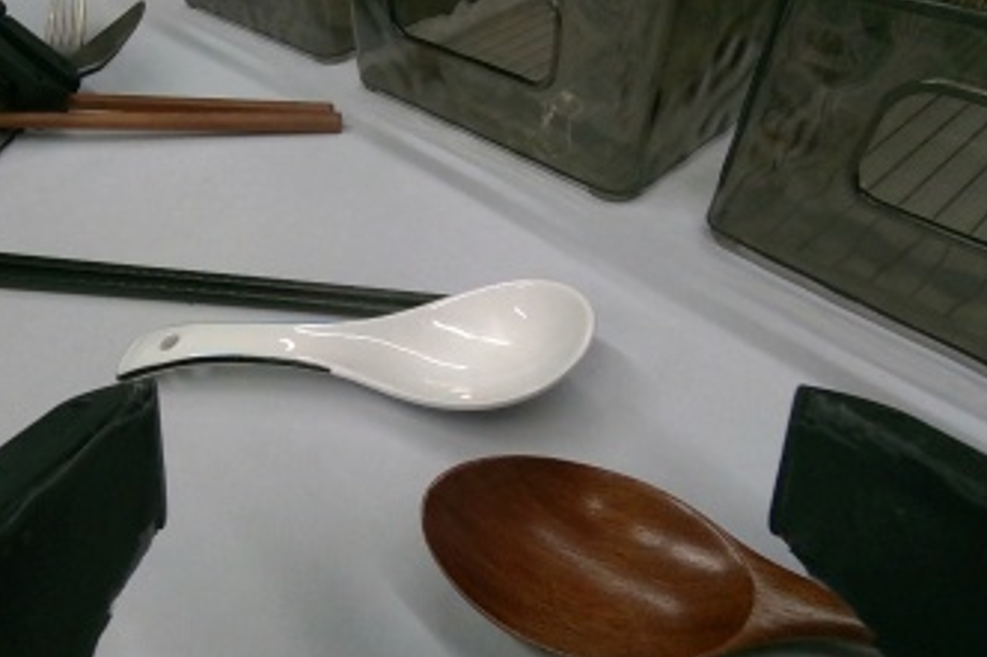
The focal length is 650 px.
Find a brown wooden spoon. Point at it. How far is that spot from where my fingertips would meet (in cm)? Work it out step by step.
Where the fingertips would meet: pixel (451, 391), depth ~ 11.2 cm
Brown wooden spoon: pixel (604, 563), depth ~ 13.0 cm
Ahead = object depth - fingertip depth = 13.0 - 11.2 = 1.8 cm
Right of the fingertips ~ 3.2 cm
Down from the fingertips ~ 3.6 cm
Straight-line distance = sqrt(ahead**2 + right**2 + down**2) = sqrt(1.8**2 + 3.2**2 + 3.6**2) = 5.1 cm
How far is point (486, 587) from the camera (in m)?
0.125
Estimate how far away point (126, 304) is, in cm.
21.2
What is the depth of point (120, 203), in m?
0.253
